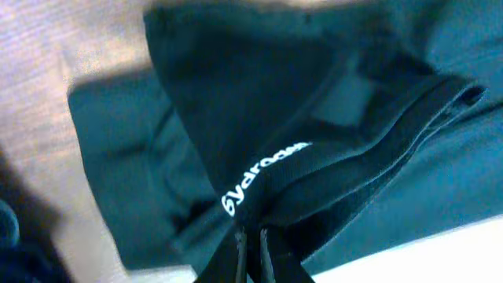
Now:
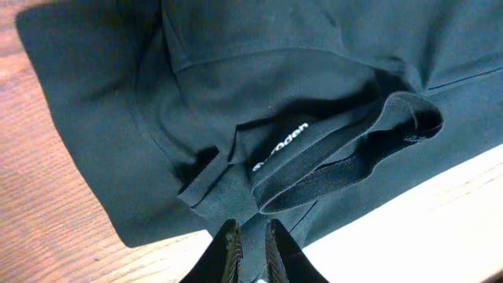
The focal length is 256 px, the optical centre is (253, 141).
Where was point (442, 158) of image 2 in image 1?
[452, 213]
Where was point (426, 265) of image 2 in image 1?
out of view
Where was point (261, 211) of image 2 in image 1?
hidden
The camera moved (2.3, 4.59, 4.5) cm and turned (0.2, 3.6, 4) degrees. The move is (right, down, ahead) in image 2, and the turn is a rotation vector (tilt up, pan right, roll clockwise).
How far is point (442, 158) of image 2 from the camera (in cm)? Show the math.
Match in image 1: (452, 213)
Lens distortion: small
Without the rotation = (452, 213) rotated by (-0.2, -3.6, -4) degrees = (432, 198)
Parallax in y = 198 - 158 = 40 px
Pixels from centre = 198 - 141 = 57 px
Depth = (focal length × move down - pixels from centre × move ahead) / parallax = (256 × 4.59 - 57 × 4.5) / 40 = (1175.04 - 256.5) / 40 = 918.54 / 40 = 23.0 cm
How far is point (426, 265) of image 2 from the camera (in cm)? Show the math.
Match in image 1: out of view, so can't triangulate
Depth by eye ≈ 25.7 cm
